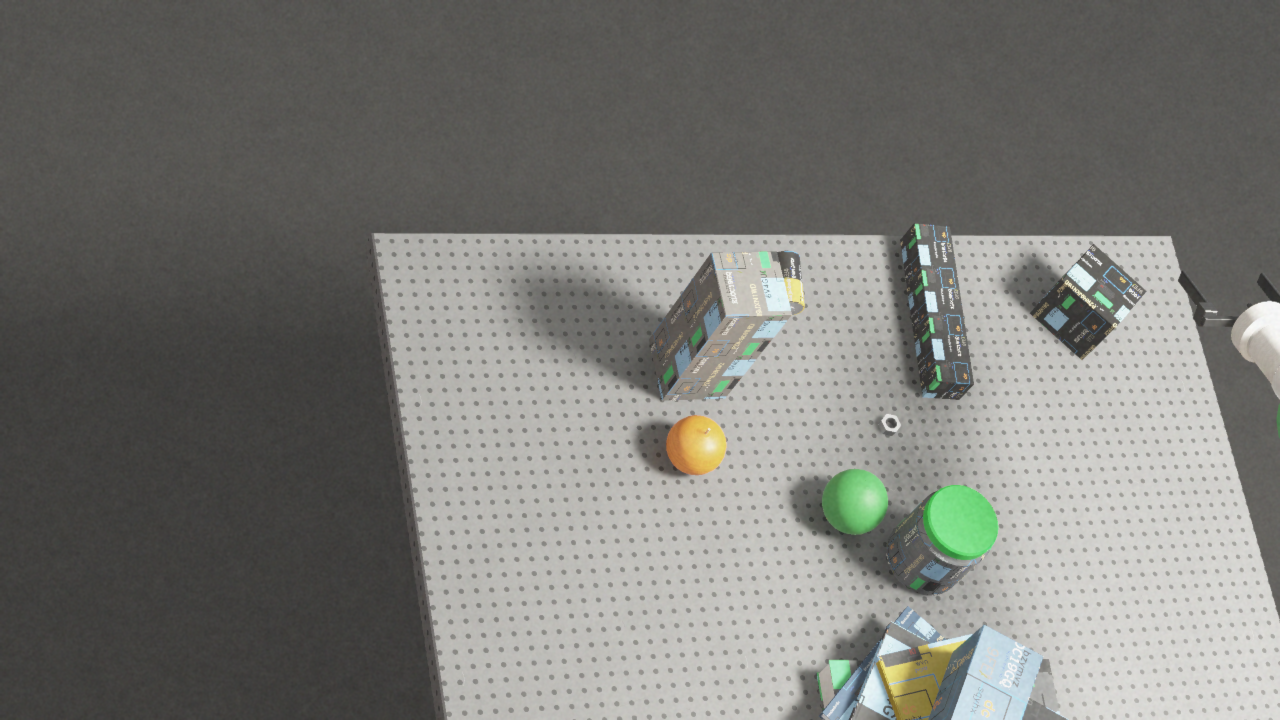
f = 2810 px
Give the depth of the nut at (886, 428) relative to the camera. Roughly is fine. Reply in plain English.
Roughly 293cm from the viewpoint.
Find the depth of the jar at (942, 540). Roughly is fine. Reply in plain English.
277cm from the camera.
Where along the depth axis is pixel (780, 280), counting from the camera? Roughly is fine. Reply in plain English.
About 275cm.
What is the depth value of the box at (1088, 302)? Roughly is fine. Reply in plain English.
That's 300cm.
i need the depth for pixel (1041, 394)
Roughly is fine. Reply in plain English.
It's about 302cm away.
